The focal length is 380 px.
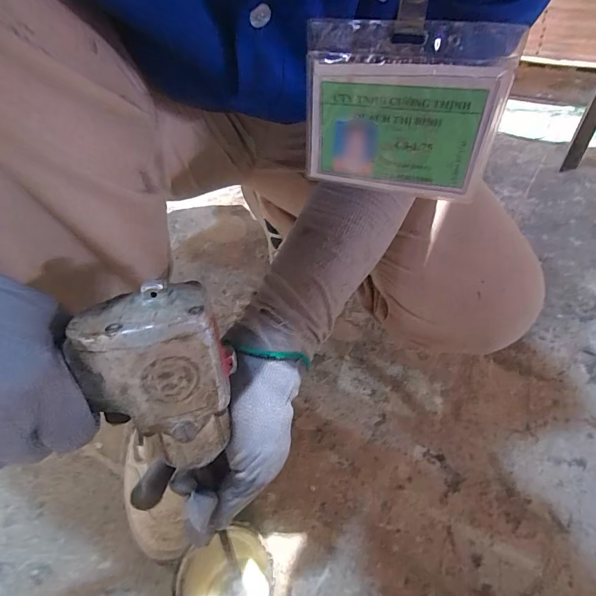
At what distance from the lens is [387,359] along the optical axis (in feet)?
1.72

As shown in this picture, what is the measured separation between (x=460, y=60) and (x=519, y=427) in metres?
0.42

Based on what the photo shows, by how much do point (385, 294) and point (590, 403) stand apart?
0.32 meters

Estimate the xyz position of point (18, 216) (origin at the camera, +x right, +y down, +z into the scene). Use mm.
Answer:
(-142, -41, 195)

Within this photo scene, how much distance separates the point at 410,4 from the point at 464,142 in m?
0.07

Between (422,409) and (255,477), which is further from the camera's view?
(422,409)

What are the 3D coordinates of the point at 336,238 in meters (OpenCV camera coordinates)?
(0.028, -0.044, 0.281)

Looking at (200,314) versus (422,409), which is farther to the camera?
(422,409)

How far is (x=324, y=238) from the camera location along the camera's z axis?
0.28 meters

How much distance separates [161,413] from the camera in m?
0.20

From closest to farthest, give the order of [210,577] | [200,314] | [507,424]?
[200,314] → [210,577] → [507,424]

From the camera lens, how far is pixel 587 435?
1.435 ft

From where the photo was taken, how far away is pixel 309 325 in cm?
26.1

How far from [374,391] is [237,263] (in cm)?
32.6

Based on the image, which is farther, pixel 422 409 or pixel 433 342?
pixel 422 409

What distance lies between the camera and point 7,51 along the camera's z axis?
152 millimetres

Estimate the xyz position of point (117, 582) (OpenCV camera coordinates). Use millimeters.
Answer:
(-164, 258, 347)

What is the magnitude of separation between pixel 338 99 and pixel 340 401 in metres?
0.35

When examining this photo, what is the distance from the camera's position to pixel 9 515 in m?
0.39

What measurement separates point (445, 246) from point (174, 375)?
25.5 centimetres

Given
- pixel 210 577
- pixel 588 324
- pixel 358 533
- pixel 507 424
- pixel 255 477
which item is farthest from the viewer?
pixel 588 324

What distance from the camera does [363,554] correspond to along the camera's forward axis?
36.1cm

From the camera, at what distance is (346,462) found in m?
0.42
